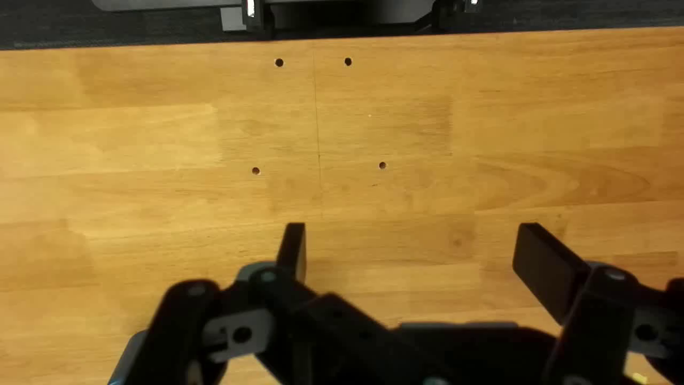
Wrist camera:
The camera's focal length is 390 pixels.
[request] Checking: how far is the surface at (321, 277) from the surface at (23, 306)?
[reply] 40.6cm.
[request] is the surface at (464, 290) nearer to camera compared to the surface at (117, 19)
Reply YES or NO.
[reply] YES.
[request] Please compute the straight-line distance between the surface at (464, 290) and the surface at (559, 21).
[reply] 105.7cm.
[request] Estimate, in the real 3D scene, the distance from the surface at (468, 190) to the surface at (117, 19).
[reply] 118.8cm.
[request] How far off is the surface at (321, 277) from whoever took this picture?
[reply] 53.6cm.
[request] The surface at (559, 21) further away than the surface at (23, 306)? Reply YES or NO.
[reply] YES.
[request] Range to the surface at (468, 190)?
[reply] 50.7cm.
